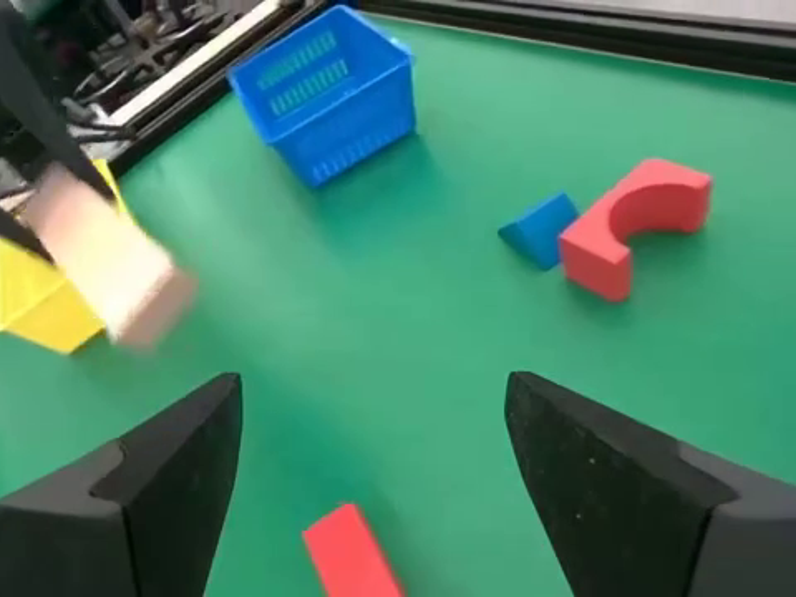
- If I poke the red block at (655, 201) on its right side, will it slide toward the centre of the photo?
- Yes
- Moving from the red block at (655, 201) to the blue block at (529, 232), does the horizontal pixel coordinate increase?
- No
